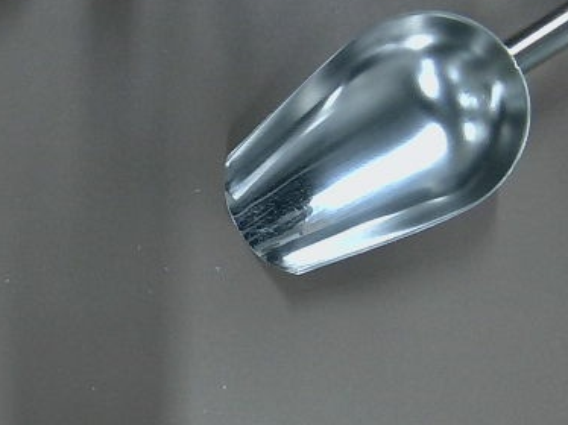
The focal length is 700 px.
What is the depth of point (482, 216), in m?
0.362
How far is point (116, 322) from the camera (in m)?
0.379
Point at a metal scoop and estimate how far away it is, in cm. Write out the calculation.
Position in the image: (377, 144)
Edges: (414, 14), (500, 185)
Apparent span = √((500 − 414)² + (185 − 14)²) = 191 px
Real span ≈ 9.1 cm
Depth = focal length × real span ÷ apparent span = 700 × 9.1 ÷ 191 = 33.4 cm
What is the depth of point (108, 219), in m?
0.381
